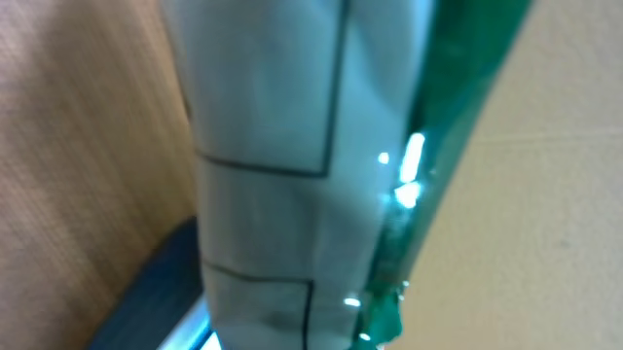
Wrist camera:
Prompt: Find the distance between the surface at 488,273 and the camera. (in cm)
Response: 24.6cm.

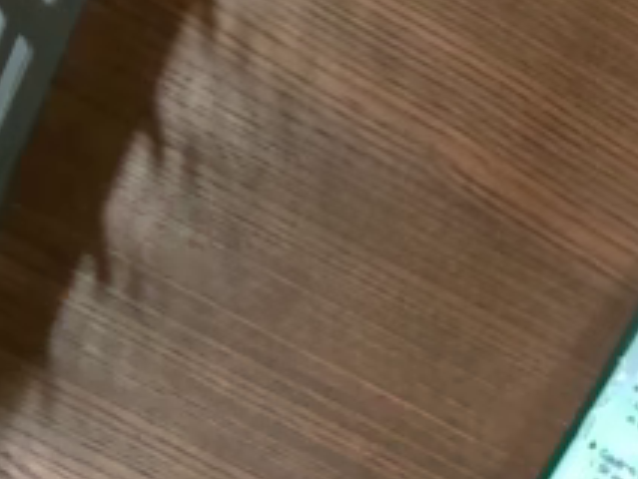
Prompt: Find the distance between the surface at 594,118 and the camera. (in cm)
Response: 26.2cm.

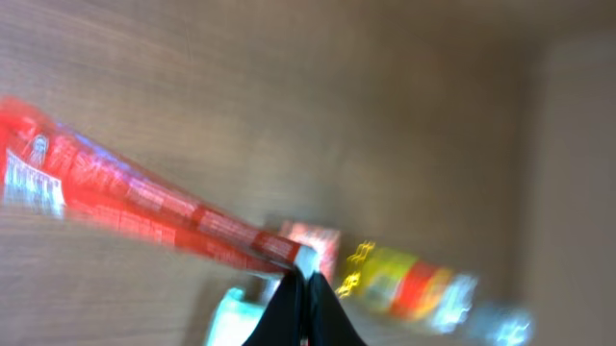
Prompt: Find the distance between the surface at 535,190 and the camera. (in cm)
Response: 53.2cm.

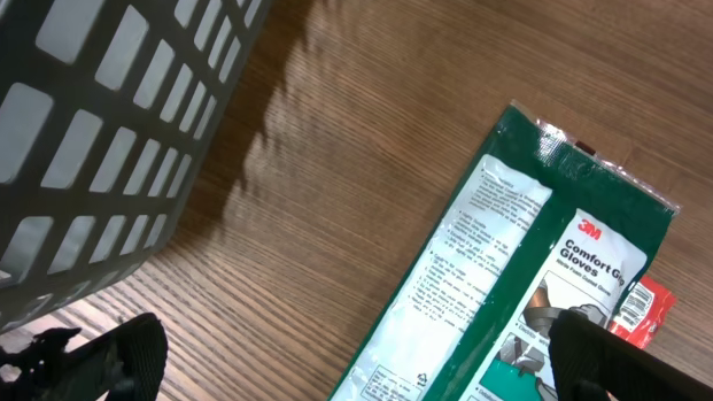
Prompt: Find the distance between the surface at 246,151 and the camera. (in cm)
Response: 26.3cm.

